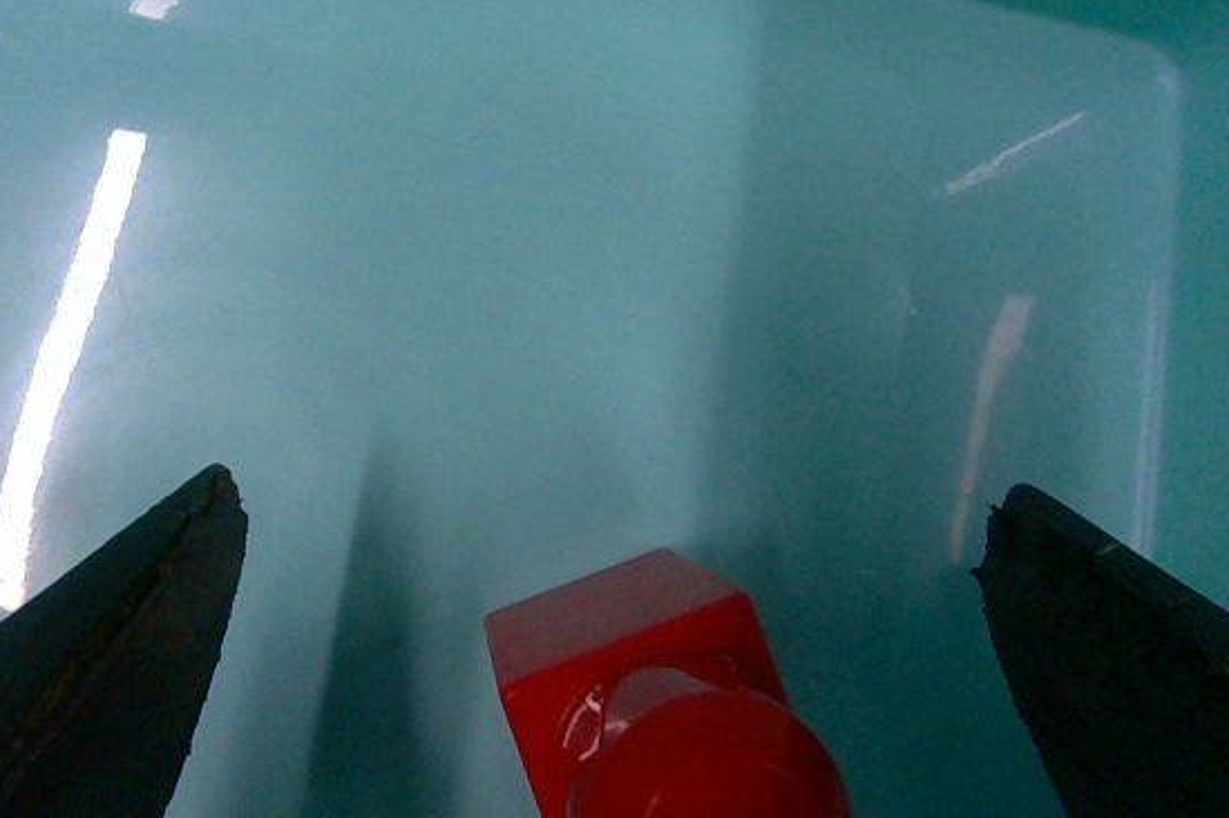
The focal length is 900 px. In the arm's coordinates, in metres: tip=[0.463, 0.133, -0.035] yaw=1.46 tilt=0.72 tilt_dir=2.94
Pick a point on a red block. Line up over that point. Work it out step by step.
Red block: at (655, 725)
Going straight down, the gripper lands at: (573, 515)
Offset right in the picture ≈ 0.002 m
Offset up in the picture ≈ -0.018 m
Picture right, in the arm's axes = (cos(yaw), sin(yaw)) = (cos(1.46), sin(1.46)) = (0.111, 0.994)
Picture up, in the arm's axes = (-sin(yaw), cos(yaw)) = (-0.994, 0.111)
Move = offset right × picture right + offset up × picture up = 0.002 × (0.111, 0.994) + (-0.018) × (-0.994, 0.111) = (0.018, 0.000) m
Target = tip + move = (0.463, 0.133) + (0.018, 0.000) = (0.481, 0.133) m
Length of the move = √(0.018² + 0.000²) = 0.018 m
Lined up already (within 0.02 m)? 0.018 < 0.02, so yes
